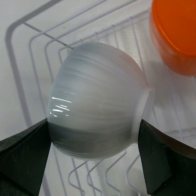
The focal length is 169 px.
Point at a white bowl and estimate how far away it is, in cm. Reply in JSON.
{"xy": [97, 111], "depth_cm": 12.1}
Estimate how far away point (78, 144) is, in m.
0.128
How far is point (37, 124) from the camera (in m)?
0.130
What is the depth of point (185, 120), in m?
0.254
